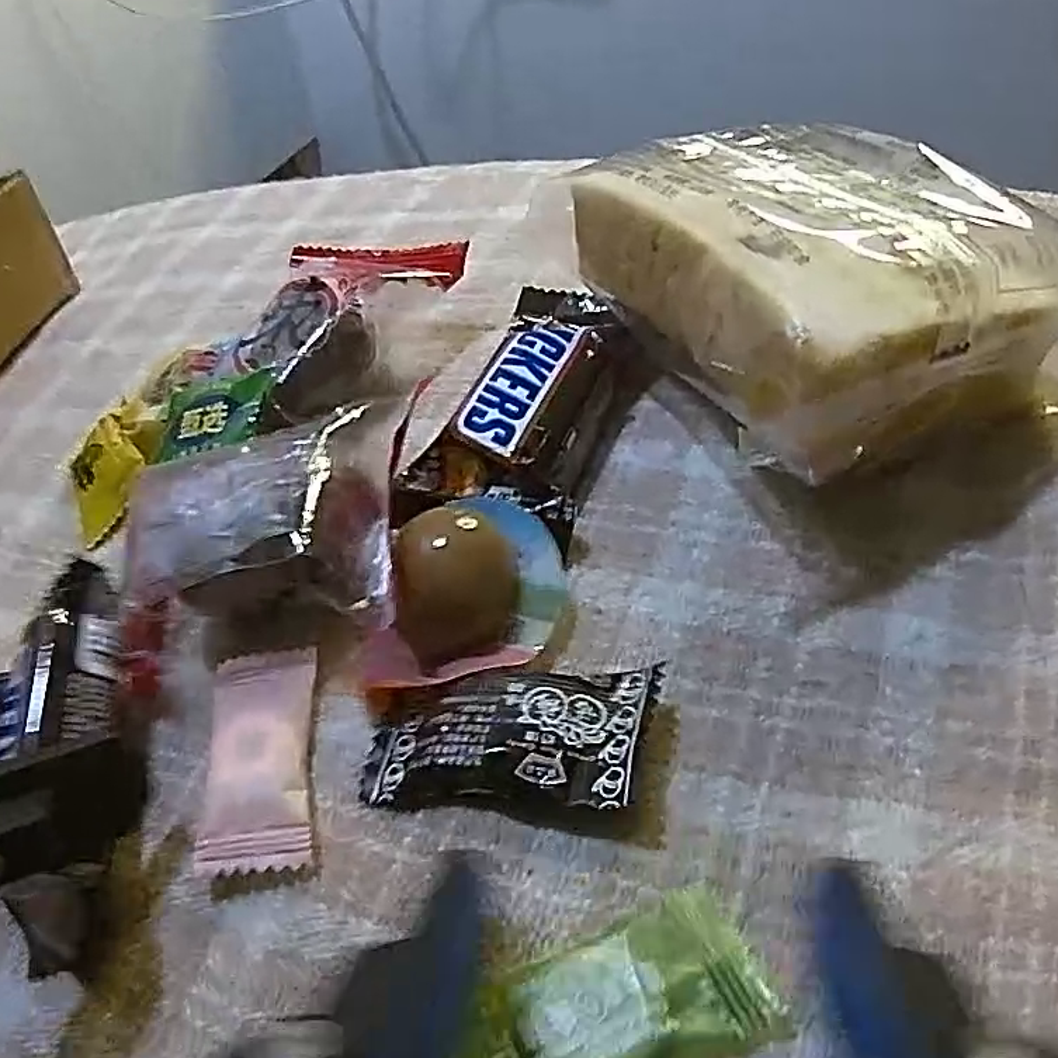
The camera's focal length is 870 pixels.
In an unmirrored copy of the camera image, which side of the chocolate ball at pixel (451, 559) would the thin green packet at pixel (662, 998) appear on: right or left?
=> right
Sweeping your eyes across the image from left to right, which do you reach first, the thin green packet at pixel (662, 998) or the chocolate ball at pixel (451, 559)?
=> the chocolate ball
